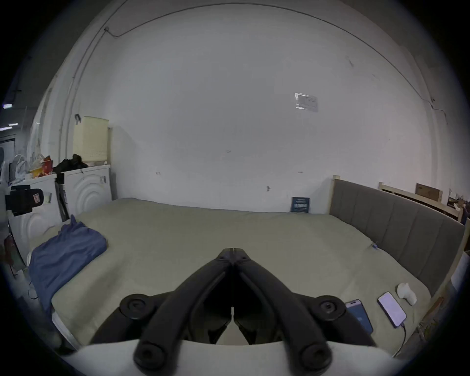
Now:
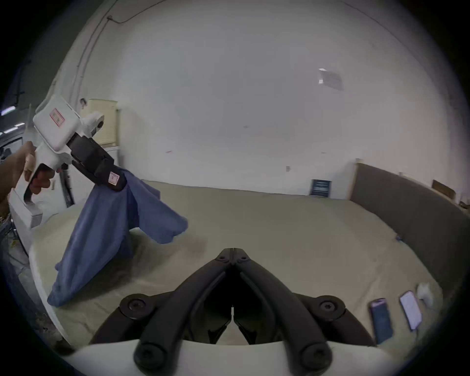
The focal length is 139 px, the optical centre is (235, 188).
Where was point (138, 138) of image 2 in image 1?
[129, 158]
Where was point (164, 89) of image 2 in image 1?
[155, 111]
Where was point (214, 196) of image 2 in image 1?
[200, 216]
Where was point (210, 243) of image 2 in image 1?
[197, 257]
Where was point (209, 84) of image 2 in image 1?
[196, 110]
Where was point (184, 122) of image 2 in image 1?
[173, 145]
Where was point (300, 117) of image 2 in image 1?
[278, 140]
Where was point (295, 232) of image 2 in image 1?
[272, 246]
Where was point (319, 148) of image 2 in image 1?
[297, 168]
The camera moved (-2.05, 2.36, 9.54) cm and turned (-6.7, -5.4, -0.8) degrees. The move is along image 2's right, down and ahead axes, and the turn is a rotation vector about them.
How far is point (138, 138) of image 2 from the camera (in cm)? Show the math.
In image 1: (129, 158)
Lens distortion: too large to triangulate
Depth ≈ 108.1 cm
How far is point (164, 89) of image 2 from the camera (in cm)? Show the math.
In image 1: (155, 111)
Lens distortion: too large to triangulate
Depth ≈ 91.4 cm
